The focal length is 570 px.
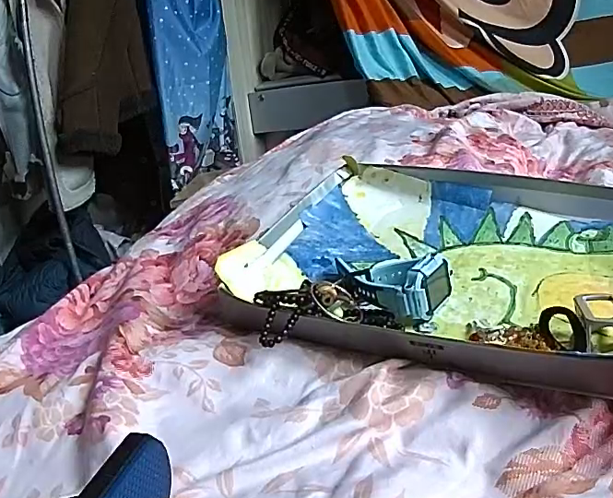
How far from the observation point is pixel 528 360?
326 millimetres

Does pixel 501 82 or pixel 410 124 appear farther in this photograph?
pixel 501 82

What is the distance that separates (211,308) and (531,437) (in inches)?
12.02

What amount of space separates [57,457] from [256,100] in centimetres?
143.8

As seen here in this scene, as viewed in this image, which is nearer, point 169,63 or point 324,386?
point 324,386

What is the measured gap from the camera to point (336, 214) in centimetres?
57.2

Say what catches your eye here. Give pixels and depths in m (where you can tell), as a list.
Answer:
- tray (537, 369): 0.327 m
- black bead strand (280, 319)

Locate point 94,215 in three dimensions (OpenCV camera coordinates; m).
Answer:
(-0.576, -0.093, 1.456)

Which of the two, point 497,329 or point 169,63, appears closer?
point 497,329

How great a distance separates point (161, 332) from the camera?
47.6 cm

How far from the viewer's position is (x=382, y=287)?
1.364ft

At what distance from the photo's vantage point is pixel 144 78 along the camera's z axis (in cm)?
122.4

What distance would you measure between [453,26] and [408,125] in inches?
30.86

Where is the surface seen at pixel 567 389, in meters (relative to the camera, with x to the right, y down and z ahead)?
(0.163, 0.089, 0.324)

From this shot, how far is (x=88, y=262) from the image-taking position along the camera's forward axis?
4.303 ft

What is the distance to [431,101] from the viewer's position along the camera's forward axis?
1394 millimetres

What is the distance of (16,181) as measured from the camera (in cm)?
117.1

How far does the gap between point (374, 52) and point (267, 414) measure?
1221mm
